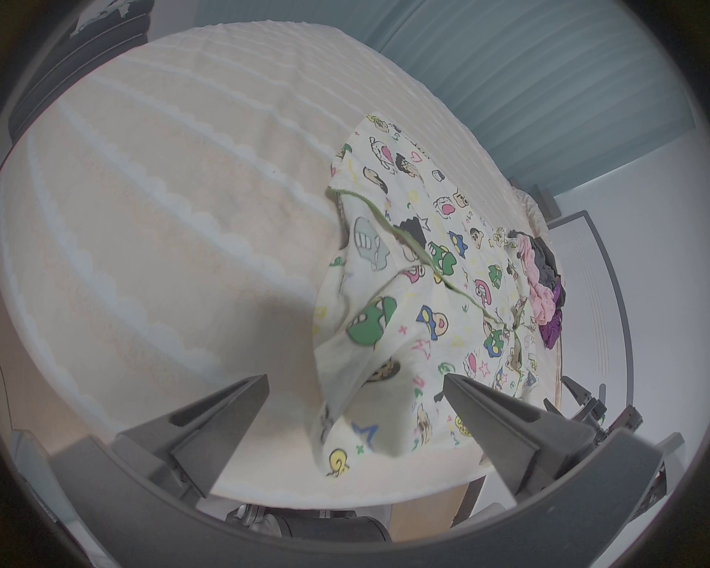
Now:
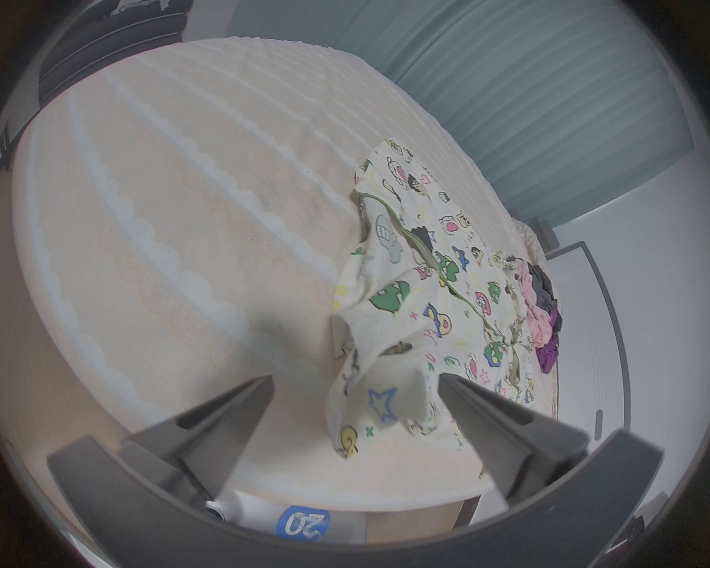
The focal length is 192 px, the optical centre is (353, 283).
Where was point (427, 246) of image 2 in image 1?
[418, 240]
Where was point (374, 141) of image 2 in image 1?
[354, 120]
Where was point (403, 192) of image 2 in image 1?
[390, 178]
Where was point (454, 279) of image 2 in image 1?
[450, 271]
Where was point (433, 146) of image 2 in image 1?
[424, 116]
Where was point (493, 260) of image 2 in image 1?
[494, 240]
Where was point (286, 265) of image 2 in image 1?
[255, 295]
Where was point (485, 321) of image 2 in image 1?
[485, 312]
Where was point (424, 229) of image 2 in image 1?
[415, 219]
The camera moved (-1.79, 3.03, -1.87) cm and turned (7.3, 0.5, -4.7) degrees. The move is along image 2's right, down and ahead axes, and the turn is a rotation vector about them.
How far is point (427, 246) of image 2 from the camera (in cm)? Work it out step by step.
Same point in image 1: (418, 240)
Lens distortion: small
Corrected for the turn = (418, 240) rotated by (-7.3, -0.5, 4.7) degrees = (417, 270)
Disparity in y = 270 - 246 = 24 px
Pixels from centre = 270 - 283 = -13 px
Depth = (focal length × move down - pixels from centre × move ahead) / disparity = (192 × 3.03 - (-13) × (-1.87)) / 24 = (581.76 - 24.31) / 24 = 557.45 / 24 = 23.2 cm
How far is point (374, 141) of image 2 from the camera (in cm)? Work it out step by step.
Same point in image 1: (354, 120)
Lens distortion: too large to triangulate
Estimated depth ≈ 28.1 cm
